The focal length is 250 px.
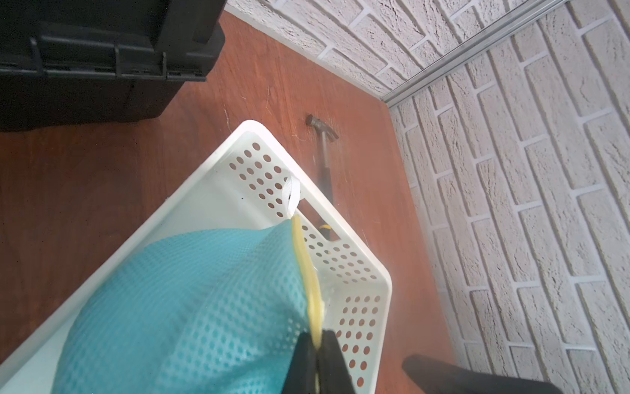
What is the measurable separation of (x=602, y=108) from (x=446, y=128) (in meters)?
0.261

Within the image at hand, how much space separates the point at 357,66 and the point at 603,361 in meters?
0.717

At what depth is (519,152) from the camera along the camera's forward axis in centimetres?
52.8

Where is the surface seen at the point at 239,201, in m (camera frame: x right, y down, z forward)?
(-0.088, 0.005, 0.295)

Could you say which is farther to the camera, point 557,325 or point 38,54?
point 557,325

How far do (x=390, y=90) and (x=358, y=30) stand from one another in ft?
0.773

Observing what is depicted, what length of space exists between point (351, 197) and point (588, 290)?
18.37 inches

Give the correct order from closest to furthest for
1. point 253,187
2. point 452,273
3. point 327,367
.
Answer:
point 327,367 → point 253,187 → point 452,273

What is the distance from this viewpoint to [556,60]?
48.8 centimetres

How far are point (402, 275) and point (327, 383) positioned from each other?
48.6cm

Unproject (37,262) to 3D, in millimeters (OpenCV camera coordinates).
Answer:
(-194, 43, 178)

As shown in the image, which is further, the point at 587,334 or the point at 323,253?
the point at 587,334

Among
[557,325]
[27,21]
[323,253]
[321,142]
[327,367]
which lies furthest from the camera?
[557,325]

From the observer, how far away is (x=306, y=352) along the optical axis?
0.079m

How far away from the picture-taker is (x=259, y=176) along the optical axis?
0.269 metres

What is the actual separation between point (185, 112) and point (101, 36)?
6.05 inches

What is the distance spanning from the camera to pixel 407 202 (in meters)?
0.615

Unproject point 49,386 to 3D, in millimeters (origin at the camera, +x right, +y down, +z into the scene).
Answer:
(-172, 114, 165)

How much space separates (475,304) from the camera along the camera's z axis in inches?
23.18

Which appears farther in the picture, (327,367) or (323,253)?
(323,253)

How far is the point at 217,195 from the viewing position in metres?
0.278

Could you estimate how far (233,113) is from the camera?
32.9cm

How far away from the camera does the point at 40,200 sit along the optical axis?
0.617 feet
